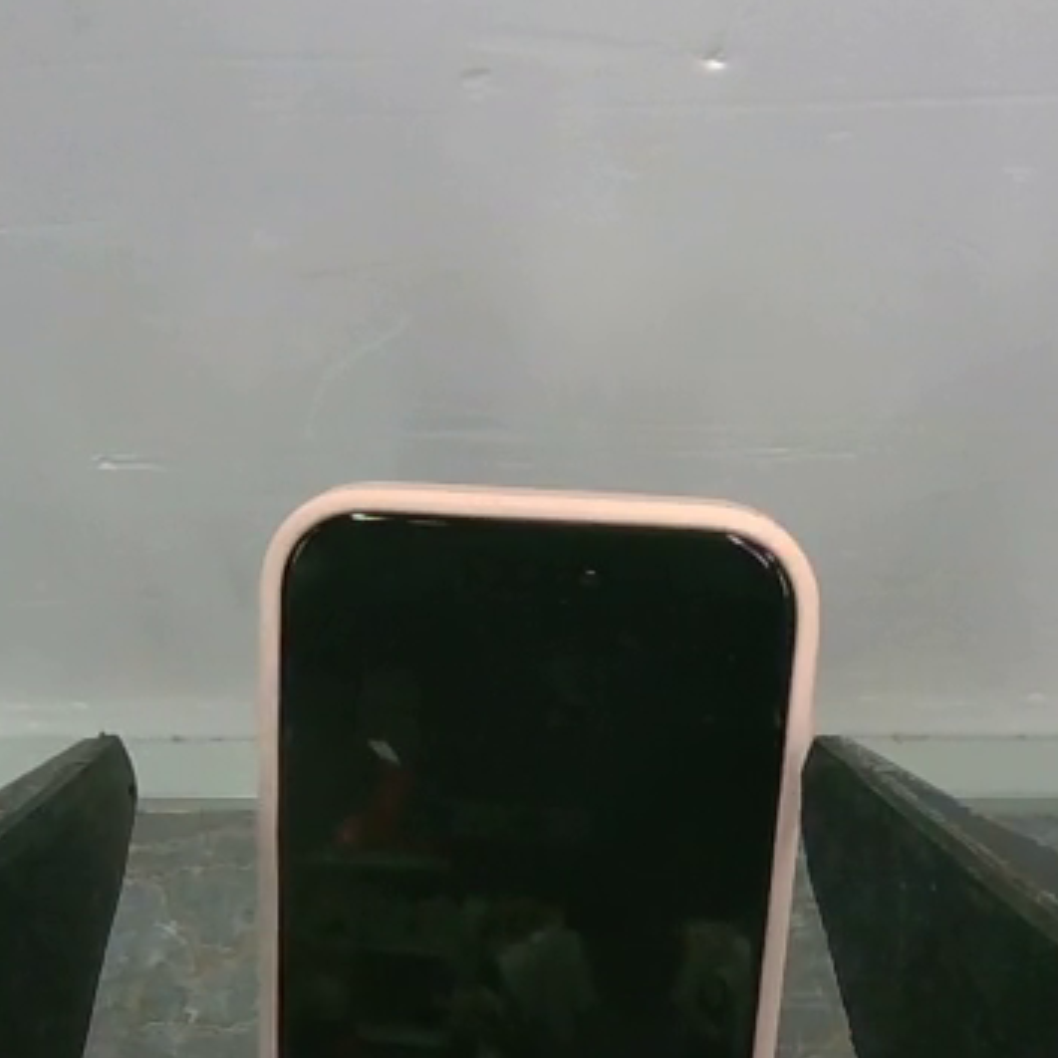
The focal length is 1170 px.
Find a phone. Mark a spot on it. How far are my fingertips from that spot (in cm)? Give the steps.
Where the fingertips would meet: pixel (466, 769), depth ≈ 14.9 cm
Phone: pixel (536, 700), depth ≈ 16.0 cm
Ahead = object depth − fingertip depth = 16.0 − 14.9 = 1.1 cm
Right of the fingertips ≈ 0.9 cm
Down from the fingertips ≈ -0.8 cm
Distance = √(ahead² + right² + down²) = √(1.1² + 0.9² + (-0.8)²) = 1.6 cm
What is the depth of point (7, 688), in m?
0.360
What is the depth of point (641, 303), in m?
0.249
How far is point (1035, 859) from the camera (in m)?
0.102
